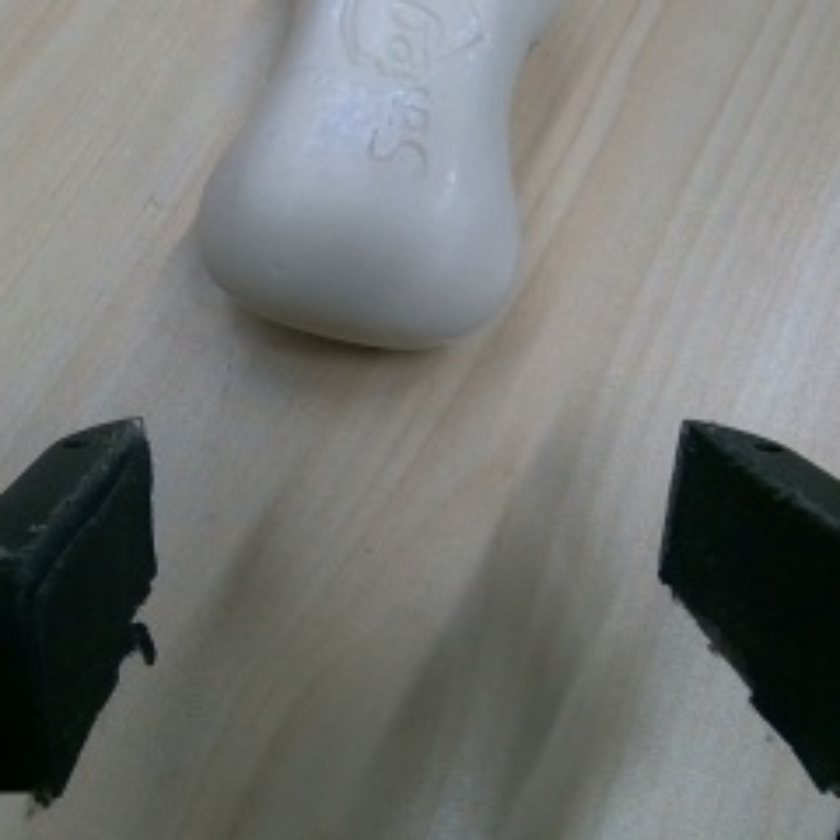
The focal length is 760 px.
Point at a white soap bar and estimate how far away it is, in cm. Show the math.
Position in the image: (362, 236)
Endpoints: (238, 138), (508, 179)
Size in pixels = √((508 - 238)² + (179 - 138)²) = 273 px
Real size ≈ 4.2 cm
Depth = focal length × real size / size in pixels = 760 × 4.2 / 273 = 11.7 cm
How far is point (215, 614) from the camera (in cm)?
12.5
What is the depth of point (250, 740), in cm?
12.0
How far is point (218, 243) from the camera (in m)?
0.118
